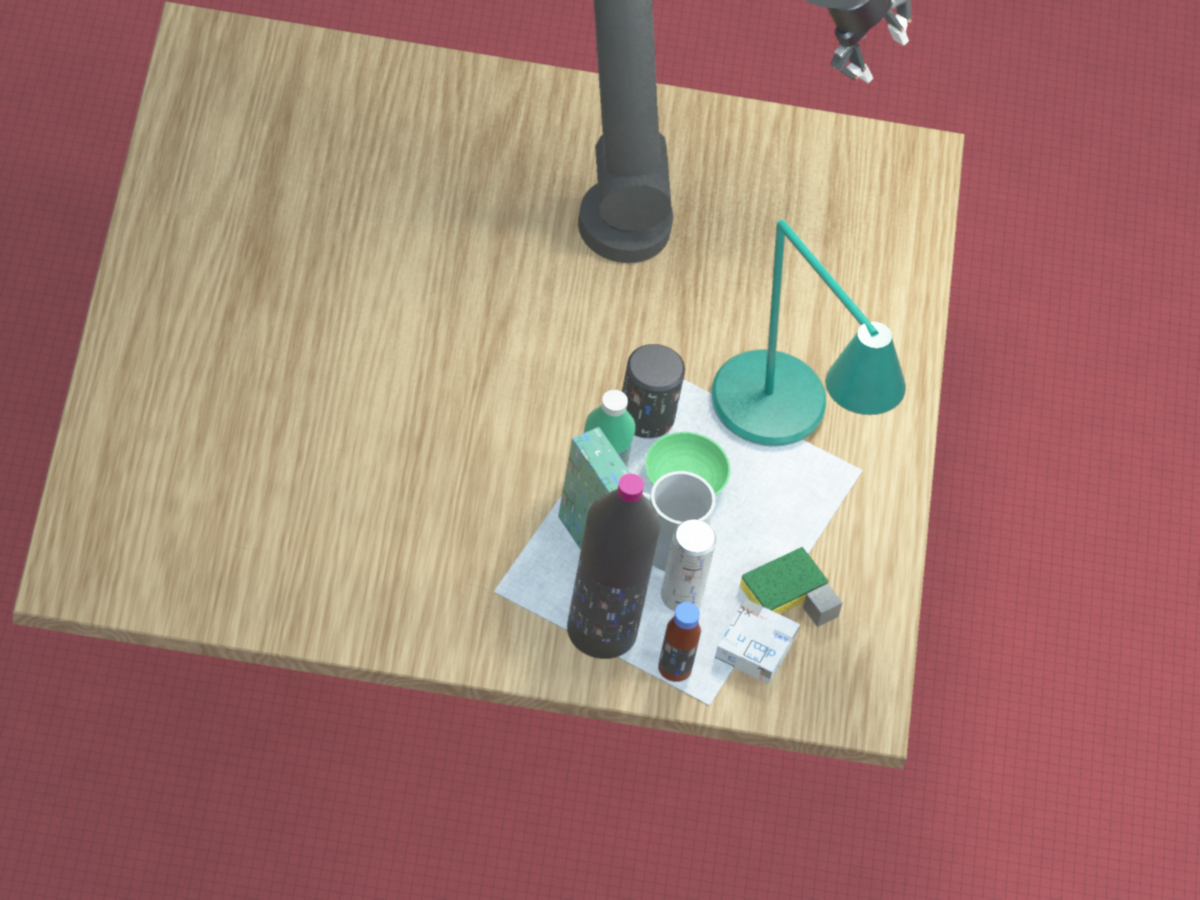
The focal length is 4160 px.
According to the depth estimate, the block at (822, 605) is 5.12 meters from the camera.
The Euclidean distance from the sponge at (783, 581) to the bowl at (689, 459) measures 0.22 meters.
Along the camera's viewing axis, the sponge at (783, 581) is 5.14 meters out.
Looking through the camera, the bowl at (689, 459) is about 5.26 meters away.
